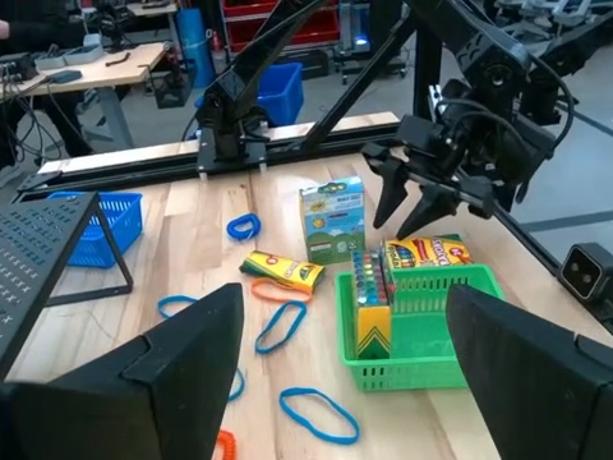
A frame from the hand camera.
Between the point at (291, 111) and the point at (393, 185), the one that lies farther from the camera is the point at (291, 111).
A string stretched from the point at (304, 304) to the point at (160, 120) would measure 2912 millimetres.
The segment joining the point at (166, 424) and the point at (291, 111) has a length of 2046 millimetres.
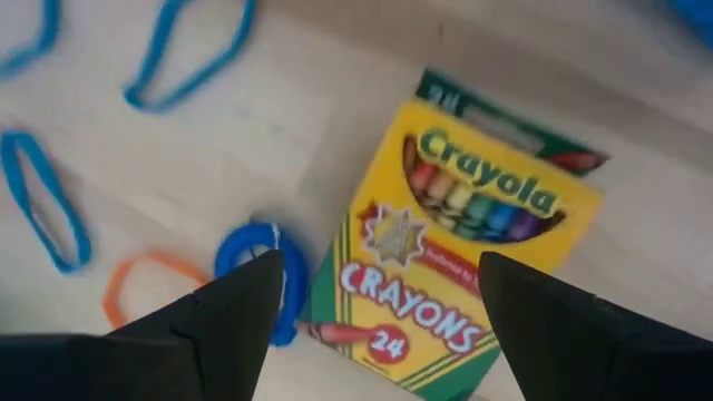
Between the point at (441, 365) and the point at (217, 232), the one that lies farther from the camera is the point at (217, 232).
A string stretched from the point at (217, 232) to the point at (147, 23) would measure 98 millimetres.
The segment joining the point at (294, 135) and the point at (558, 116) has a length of 104 millimetres.
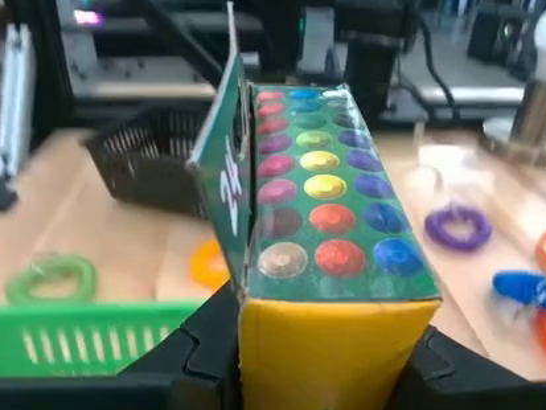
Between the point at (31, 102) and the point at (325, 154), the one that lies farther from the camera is the point at (31, 102).
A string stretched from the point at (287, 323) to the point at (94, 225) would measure 292 millimetres.
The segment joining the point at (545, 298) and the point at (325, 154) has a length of 222 millimetres.
